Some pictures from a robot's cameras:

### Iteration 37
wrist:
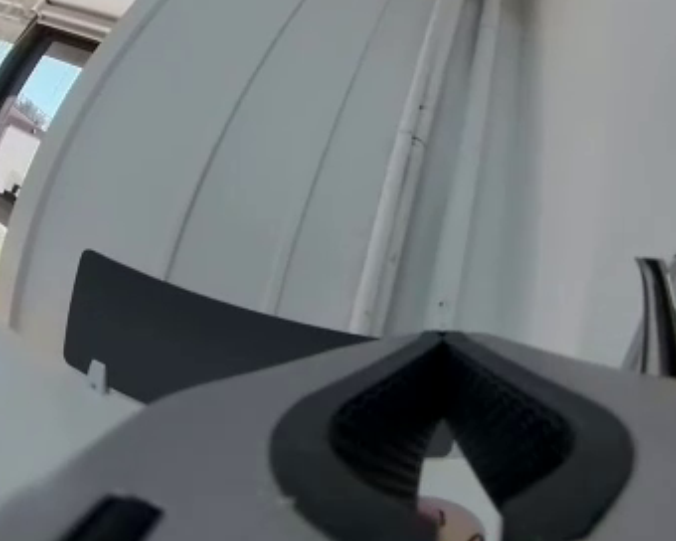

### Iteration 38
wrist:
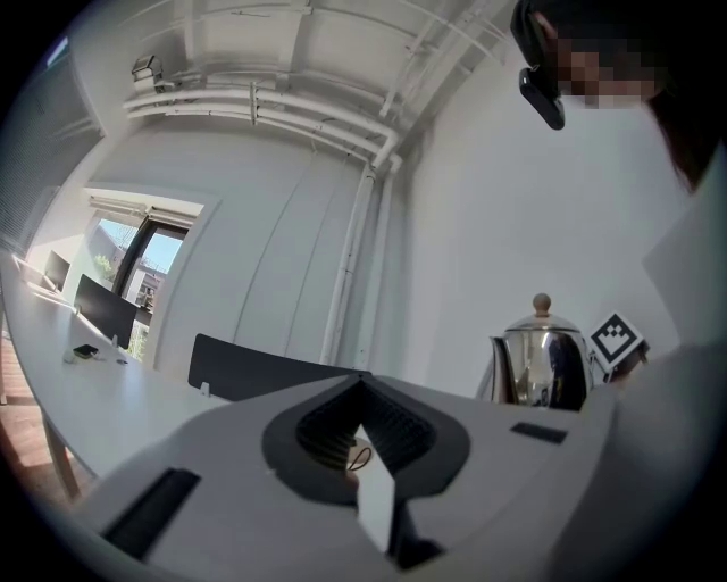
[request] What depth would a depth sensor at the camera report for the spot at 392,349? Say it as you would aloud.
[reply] one hundred fourteen centimetres
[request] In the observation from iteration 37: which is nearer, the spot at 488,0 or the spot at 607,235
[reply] the spot at 607,235
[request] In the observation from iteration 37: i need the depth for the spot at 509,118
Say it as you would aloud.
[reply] ninety-four centimetres
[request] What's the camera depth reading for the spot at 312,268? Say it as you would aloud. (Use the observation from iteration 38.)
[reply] one hundred eight centimetres
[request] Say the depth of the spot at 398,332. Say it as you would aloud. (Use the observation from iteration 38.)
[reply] one hundred seventeen centimetres
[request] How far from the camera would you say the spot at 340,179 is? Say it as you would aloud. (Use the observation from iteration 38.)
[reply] one hundred thirty-five centimetres
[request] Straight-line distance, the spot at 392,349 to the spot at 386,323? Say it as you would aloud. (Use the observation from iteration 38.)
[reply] nineteen centimetres
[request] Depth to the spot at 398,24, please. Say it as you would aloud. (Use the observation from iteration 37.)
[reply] eighty-nine centimetres
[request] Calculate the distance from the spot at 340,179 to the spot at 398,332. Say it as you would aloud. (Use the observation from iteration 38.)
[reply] one hundred thirty-eight centimetres
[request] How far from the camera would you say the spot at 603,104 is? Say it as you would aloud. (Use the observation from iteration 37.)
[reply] fifty-three centimetres
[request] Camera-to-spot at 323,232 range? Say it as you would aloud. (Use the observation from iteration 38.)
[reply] one hundred sixteen centimetres
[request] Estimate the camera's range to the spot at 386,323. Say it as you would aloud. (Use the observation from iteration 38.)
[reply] one hundred seventeen centimetres
